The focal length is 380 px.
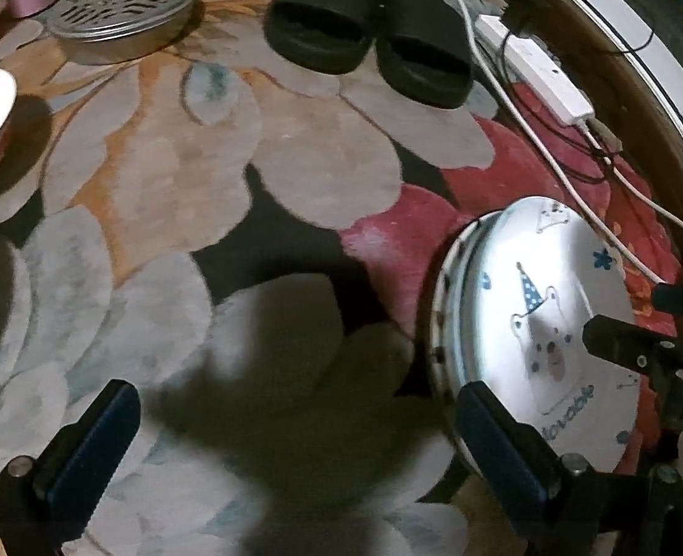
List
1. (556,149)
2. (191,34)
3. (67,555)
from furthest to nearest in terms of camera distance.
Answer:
(556,149)
(191,34)
(67,555)

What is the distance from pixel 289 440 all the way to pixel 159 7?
0.326m

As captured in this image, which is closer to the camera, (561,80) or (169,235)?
(169,235)

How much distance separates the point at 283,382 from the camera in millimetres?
197

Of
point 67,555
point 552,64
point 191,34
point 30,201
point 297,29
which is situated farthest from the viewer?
point 552,64

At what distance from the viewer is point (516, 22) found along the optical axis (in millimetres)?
374

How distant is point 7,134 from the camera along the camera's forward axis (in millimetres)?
161

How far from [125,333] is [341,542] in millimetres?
166

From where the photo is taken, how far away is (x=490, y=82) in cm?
36.2

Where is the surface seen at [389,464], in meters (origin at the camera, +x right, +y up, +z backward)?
(0.029, -0.105, -0.197)

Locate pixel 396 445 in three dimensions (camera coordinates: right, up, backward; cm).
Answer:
(3.3, -9.5, -20.2)

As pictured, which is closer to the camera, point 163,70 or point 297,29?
point 163,70

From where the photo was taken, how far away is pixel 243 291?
8.14 inches

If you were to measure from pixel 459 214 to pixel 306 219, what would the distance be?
117 millimetres

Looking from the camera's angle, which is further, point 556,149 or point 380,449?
point 556,149

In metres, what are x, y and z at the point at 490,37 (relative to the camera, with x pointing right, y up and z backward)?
(0.197, 0.301, -0.387)

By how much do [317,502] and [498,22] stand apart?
1.799ft

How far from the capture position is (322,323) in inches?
8.43

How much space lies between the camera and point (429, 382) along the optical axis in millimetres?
221

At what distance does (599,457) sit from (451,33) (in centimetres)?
37.2

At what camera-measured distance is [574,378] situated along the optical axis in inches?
8.70

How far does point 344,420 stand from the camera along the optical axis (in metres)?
0.199

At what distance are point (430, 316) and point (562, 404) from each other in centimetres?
11.5
